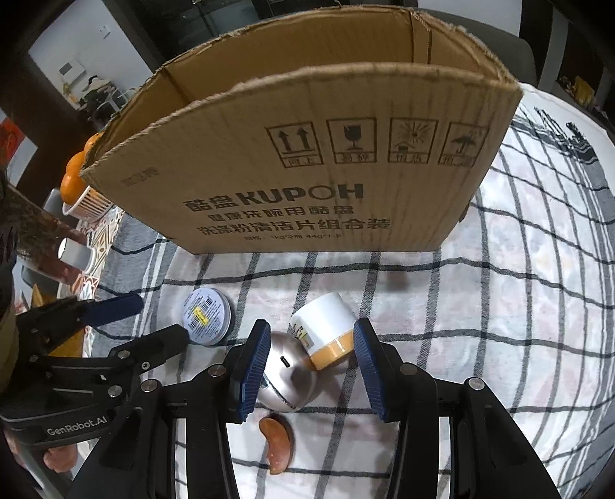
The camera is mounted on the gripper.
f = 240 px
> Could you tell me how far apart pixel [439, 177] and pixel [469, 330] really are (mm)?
126
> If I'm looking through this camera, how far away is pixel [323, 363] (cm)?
13.5
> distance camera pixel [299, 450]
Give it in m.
0.144
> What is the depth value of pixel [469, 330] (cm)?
14.8
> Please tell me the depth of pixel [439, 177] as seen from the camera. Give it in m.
0.088
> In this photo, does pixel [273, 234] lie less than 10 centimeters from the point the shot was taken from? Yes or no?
No.
